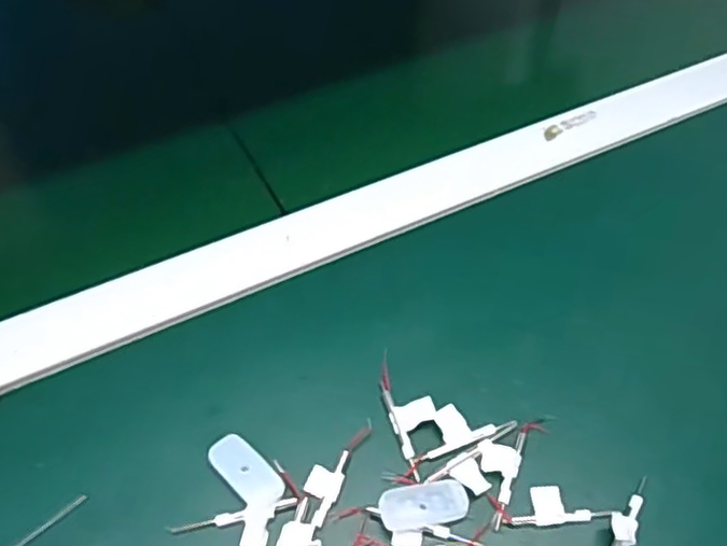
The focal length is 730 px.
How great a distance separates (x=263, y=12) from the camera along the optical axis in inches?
37.76

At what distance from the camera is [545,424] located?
0.377 meters

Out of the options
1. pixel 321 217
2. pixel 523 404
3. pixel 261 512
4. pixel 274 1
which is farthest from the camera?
pixel 274 1

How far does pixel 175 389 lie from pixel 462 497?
0.160 meters

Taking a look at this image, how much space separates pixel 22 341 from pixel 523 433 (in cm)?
27.2

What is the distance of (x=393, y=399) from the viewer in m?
0.379

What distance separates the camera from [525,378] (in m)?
0.396

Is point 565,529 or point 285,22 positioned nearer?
point 565,529

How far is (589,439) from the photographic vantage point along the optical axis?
374 millimetres

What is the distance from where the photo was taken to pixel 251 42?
981 millimetres

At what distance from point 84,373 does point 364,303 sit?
6.11 inches

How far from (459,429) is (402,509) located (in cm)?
5.4

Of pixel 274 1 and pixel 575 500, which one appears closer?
pixel 575 500

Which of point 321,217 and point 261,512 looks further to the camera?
point 321,217

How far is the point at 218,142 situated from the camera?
502mm

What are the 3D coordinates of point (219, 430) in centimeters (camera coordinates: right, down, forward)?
(-7.3, 8.1, 37.1)

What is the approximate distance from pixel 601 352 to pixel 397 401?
0.126 m

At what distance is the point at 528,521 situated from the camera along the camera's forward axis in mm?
347

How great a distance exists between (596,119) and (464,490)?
0.994ft

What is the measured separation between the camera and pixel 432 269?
1.427 feet

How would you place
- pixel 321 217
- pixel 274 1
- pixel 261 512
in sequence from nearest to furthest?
pixel 261 512
pixel 321 217
pixel 274 1

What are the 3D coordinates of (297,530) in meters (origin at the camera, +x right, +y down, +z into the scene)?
(-0.031, 0.122, 0.339)

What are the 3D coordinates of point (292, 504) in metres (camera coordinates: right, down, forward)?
(-0.034, 0.112, 0.346)
